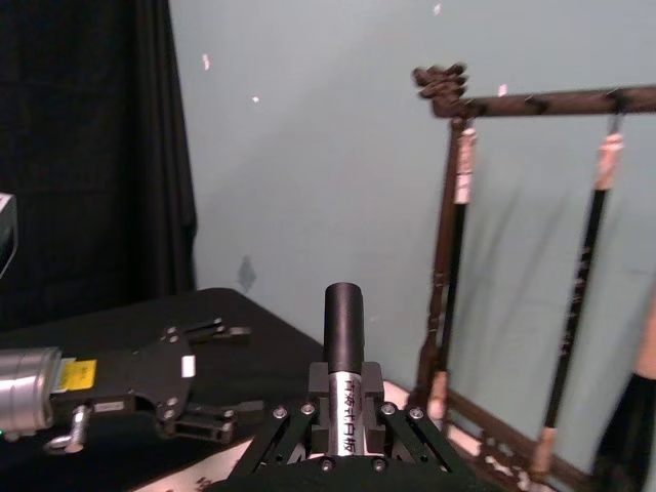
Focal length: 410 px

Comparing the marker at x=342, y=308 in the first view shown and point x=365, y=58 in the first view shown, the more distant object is point x=365, y=58 in the first view shown.
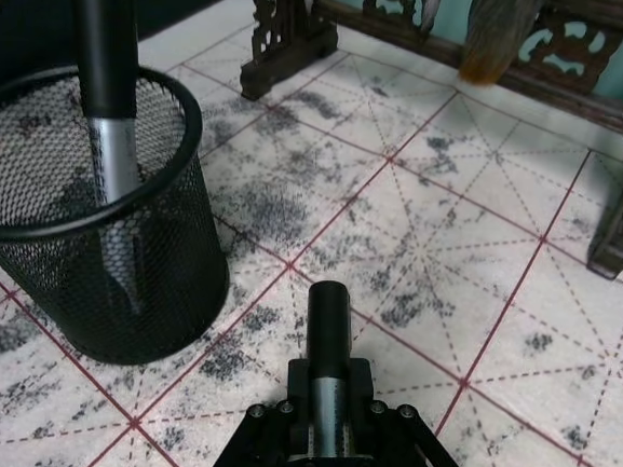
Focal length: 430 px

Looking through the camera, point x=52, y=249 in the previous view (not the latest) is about 77 cm away.
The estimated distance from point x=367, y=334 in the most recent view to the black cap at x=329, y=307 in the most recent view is 5 cm.
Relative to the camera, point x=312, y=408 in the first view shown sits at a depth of 14 cm.
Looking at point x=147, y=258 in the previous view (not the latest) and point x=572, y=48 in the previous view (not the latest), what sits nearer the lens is point x=572, y=48 in the previous view (not the latest).
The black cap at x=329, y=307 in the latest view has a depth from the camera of 16 cm.
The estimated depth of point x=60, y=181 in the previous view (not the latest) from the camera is 76 cm.
